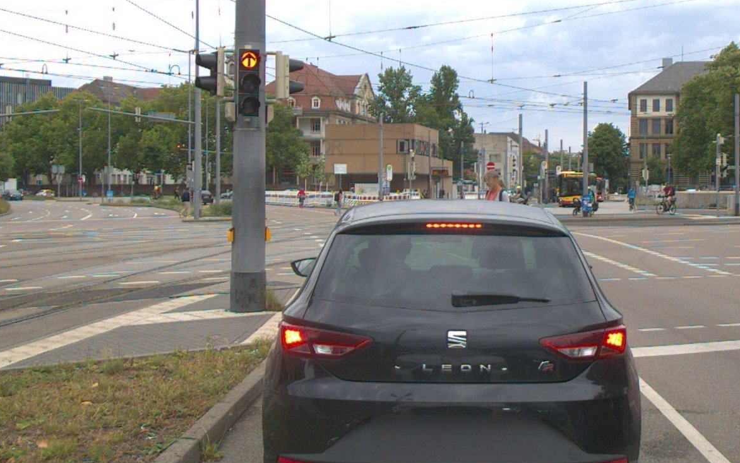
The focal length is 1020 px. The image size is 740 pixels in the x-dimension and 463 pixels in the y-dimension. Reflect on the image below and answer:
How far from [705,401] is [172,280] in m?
12.9

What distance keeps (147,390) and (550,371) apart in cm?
406

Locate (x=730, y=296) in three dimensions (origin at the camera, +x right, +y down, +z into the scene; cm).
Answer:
(572, 99, 1587)

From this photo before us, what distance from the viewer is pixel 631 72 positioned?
1401 inches

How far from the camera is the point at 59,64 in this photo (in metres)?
33.6

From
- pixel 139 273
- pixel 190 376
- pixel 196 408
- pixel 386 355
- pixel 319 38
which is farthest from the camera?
pixel 319 38

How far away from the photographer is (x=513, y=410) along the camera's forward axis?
13.6ft

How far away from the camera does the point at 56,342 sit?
424 inches

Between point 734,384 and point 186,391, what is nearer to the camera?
point 186,391

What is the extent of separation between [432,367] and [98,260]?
21.6 meters

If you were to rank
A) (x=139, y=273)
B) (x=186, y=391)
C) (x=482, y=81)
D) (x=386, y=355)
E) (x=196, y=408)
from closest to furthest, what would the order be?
(x=386, y=355)
(x=196, y=408)
(x=186, y=391)
(x=139, y=273)
(x=482, y=81)

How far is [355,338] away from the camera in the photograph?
14.0 feet

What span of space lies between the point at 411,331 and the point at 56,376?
16.3 feet

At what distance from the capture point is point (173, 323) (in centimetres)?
1215

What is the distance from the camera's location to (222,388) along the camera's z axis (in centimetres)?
729

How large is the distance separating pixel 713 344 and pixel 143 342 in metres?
5.87

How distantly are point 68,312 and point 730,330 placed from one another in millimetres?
8447

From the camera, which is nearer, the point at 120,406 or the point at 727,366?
the point at 120,406

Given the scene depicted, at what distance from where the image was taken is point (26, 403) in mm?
7014

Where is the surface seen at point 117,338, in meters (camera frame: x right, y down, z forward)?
(-2.62, 1.05, 10.95)

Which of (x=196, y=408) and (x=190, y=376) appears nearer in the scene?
(x=196, y=408)

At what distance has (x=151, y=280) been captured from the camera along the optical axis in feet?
62.2

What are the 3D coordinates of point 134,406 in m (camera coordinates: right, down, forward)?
(-1.55, 1.10, 6.94)
